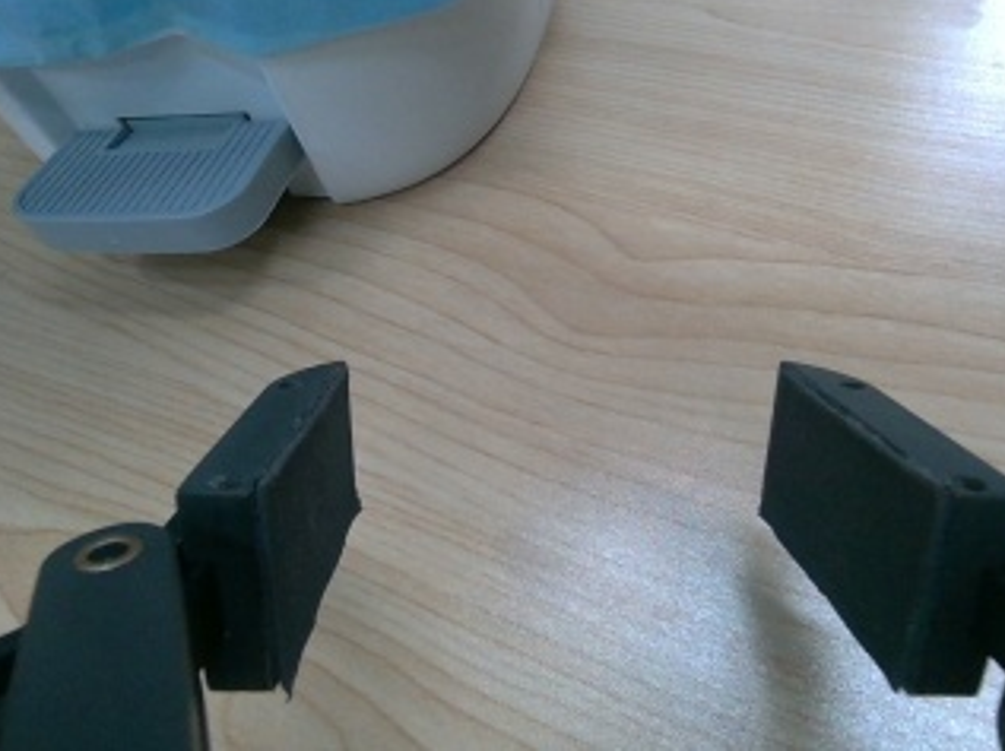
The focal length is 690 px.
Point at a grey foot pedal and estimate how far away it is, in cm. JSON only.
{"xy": [166, 185], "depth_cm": 16.2}
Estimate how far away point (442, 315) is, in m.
0.165
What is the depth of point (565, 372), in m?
0.149
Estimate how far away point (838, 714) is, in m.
0.105
